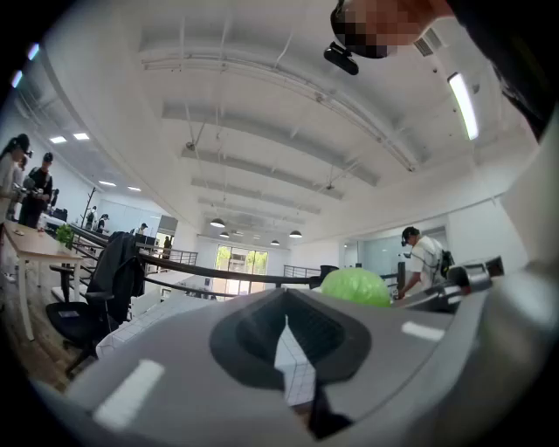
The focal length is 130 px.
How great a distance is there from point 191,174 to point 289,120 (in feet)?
12.326

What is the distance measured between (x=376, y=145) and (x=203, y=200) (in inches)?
250.40

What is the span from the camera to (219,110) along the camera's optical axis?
6.204 ft

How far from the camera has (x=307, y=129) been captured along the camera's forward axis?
2.272 meters

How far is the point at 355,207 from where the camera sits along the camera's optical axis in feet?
13.713

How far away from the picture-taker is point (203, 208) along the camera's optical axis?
581.2 cm

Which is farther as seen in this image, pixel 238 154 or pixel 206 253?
pixel 206 253

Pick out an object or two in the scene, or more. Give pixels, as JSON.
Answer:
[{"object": "vegetable", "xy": [354, 286]}]

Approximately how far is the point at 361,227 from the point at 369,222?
31.4 centimetres

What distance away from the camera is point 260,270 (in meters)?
6.409

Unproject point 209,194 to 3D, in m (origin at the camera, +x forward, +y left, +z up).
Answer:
(4.942, 2.958, 1.219)

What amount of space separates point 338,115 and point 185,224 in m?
6.559

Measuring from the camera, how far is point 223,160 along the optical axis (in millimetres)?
3343

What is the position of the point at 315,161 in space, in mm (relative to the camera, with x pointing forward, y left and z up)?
(3196, -892, 1620)

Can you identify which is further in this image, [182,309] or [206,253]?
[206,253]

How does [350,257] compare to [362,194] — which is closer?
[362,194]

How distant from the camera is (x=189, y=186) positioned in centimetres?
437.7

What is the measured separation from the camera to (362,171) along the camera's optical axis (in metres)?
3.129
